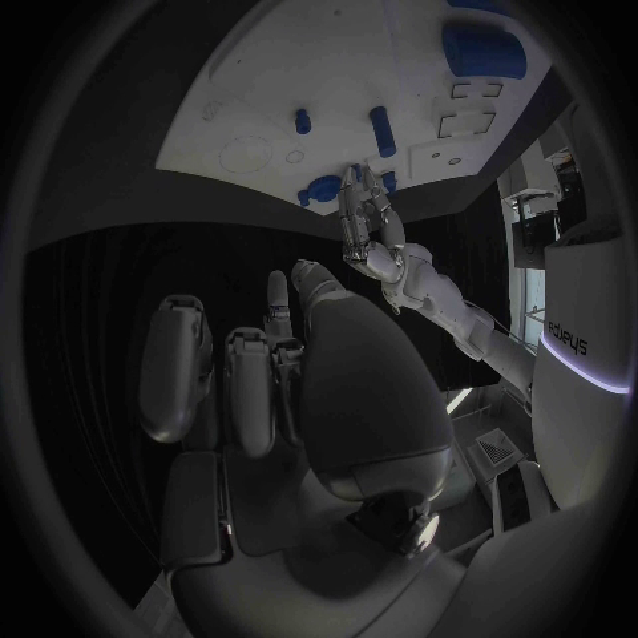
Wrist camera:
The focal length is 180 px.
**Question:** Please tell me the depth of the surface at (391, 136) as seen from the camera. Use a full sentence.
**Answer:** Along the camera's viewing axis, the surface at (391, 136) is 4.7 inches out.

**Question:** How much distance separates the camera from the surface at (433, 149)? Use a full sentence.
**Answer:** The distance between the lens and the surface at (433, 149) is 7.1 inches.

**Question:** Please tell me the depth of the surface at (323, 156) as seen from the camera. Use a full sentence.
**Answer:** The surface at (323, 156) has a depth from the camera of 7.8 inches.

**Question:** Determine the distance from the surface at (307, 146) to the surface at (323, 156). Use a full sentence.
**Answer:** The actual distance between the surface at (307, 146) and the surface at (323, 156) is close to 1.3 inches.

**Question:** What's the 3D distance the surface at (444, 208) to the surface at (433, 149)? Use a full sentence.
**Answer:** The estimated distance from the surface at (433, 149) to the surface at (444, 208) is 17.6 inches.

